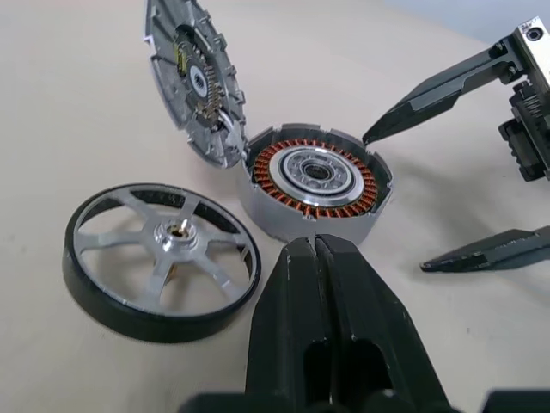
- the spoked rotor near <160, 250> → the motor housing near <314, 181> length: 9.2 centimeters
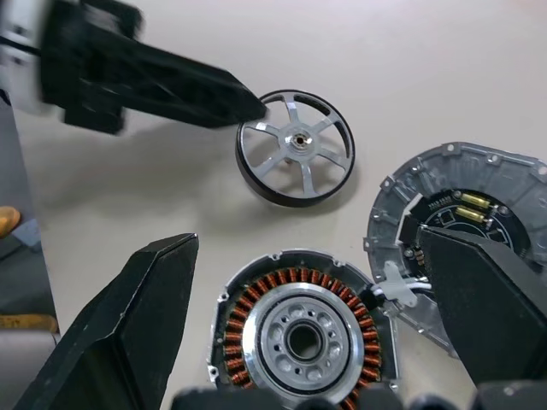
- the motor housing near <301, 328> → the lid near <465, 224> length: 9.0 centimeters
